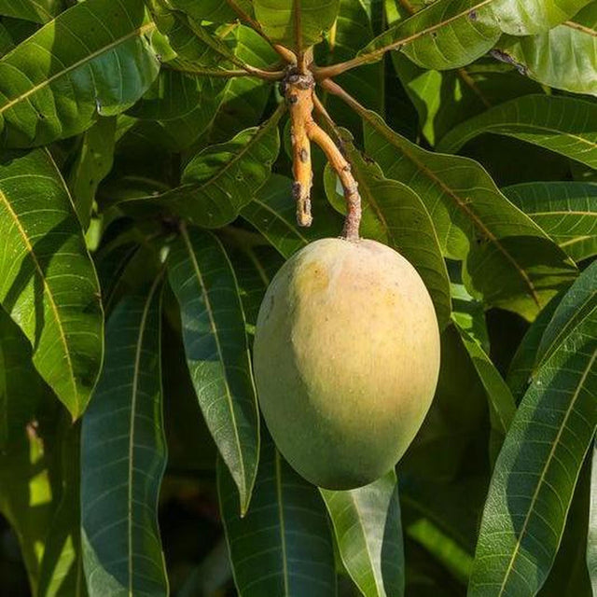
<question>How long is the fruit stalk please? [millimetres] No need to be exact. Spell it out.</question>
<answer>Seventy-eight millimetres</answer>
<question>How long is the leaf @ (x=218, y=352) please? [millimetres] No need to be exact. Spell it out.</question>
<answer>One hundred forty-four millimetres</answer>
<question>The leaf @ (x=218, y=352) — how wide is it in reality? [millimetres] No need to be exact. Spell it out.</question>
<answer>Thirty-one millimetres</answer>
